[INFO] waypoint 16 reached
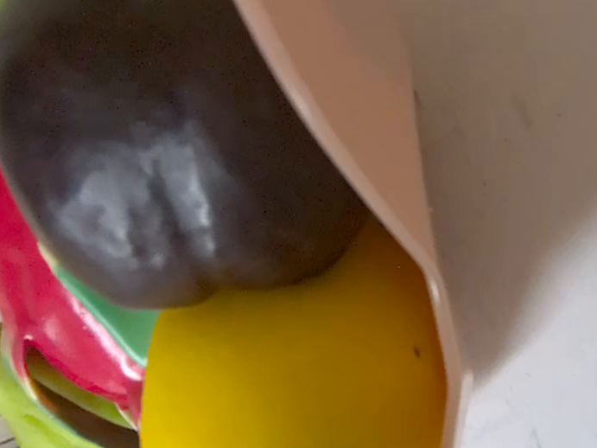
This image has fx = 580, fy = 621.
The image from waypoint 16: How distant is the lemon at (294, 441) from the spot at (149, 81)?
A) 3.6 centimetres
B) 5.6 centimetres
B)
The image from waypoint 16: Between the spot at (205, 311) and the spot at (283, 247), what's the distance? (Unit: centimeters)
1.9 centimetres.
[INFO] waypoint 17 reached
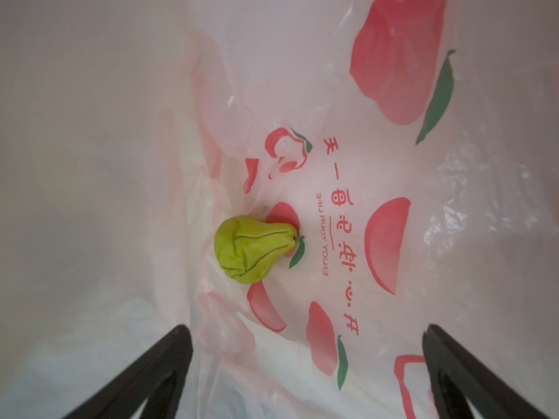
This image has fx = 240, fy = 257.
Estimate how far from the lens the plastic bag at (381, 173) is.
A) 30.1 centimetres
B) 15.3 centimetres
B)
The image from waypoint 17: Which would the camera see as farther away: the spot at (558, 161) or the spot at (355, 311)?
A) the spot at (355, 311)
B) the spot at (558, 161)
A)
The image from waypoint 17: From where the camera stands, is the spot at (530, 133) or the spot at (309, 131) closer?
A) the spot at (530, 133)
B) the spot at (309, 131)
A)
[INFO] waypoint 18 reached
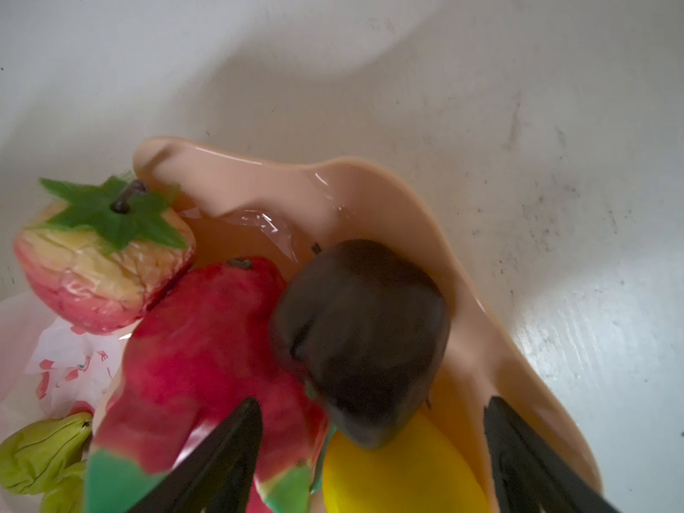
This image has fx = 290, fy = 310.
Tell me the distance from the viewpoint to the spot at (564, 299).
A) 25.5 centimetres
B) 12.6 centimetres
B)
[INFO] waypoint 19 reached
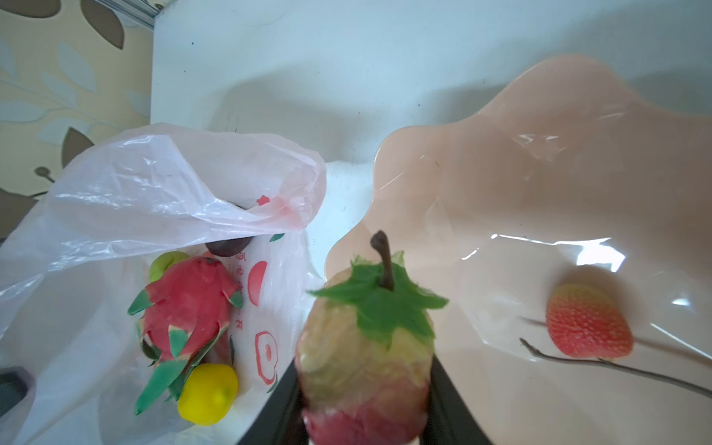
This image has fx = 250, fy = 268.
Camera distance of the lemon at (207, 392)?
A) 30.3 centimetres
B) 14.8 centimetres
A)
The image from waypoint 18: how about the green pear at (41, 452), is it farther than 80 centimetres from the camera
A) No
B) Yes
A)
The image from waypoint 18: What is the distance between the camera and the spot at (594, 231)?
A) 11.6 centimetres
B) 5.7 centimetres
A)
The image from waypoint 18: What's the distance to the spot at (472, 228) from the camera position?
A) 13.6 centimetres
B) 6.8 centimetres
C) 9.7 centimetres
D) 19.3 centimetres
A)
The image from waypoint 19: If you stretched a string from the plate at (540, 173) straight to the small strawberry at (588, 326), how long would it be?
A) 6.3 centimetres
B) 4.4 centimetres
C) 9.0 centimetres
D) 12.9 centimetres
C)
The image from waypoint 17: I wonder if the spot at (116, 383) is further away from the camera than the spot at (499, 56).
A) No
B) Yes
A)
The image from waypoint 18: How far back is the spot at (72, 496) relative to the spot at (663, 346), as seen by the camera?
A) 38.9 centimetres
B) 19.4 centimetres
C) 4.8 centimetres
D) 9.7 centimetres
B)
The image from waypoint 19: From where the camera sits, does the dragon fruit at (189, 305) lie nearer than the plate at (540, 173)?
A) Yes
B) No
B)
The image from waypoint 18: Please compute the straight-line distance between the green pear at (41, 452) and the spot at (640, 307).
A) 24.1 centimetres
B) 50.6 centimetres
B)
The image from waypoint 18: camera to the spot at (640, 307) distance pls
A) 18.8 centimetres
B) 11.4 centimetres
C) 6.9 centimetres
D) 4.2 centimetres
B)
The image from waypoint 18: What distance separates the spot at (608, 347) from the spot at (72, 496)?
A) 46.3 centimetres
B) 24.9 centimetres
A)
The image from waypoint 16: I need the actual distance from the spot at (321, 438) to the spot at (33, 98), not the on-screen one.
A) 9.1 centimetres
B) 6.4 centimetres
B)
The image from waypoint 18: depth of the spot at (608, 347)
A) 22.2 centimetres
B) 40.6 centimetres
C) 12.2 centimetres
C)
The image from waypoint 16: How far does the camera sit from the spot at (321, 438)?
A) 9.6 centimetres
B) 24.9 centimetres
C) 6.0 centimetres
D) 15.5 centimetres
A)
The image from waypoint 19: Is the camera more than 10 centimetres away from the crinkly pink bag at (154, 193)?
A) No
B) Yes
B)
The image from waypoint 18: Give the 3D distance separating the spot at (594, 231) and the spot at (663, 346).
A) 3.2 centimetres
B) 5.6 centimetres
B)
